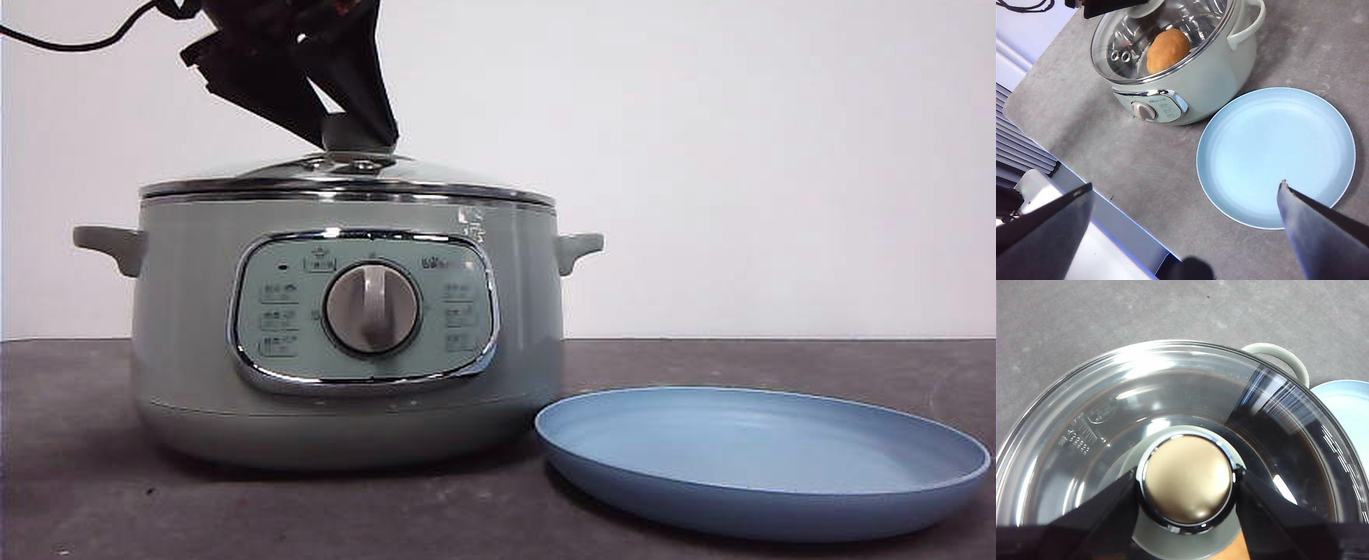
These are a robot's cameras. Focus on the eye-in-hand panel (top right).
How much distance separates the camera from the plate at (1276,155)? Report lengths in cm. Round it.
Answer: approximately 36 cm
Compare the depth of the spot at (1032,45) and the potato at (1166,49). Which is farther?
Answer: the spot at (1032,45)
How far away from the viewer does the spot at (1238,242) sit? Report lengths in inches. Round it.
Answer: approximately 13 in
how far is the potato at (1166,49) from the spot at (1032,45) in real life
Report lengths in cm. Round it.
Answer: approximately 138 cm
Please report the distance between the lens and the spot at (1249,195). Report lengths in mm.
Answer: approximately 352 mm
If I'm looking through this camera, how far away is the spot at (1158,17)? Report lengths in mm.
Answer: approximately 470 mm
